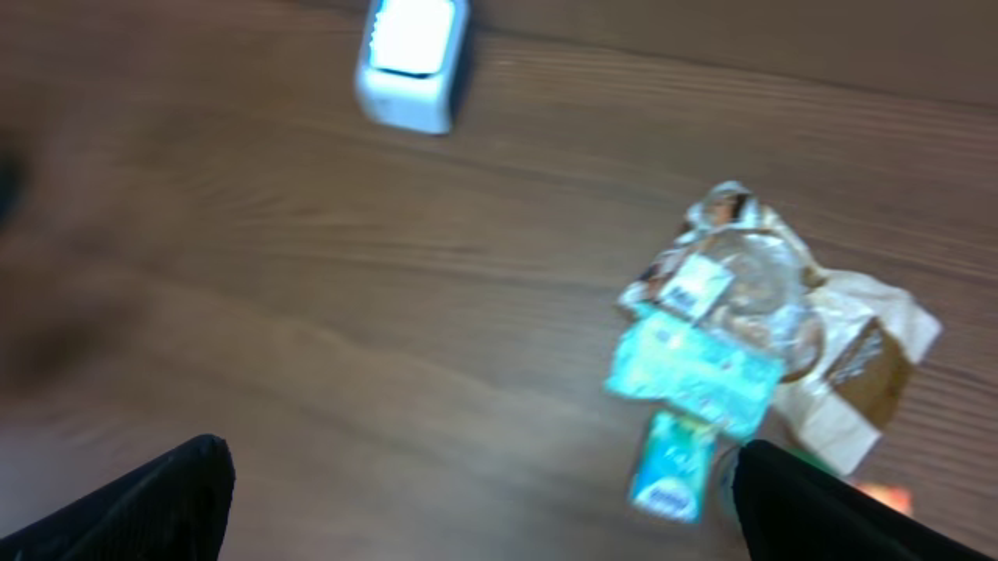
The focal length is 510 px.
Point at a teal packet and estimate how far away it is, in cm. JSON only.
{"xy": [674, 468], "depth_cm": 39.4}
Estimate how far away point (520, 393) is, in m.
0.455
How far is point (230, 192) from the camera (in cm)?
56.7
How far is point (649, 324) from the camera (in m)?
0.423
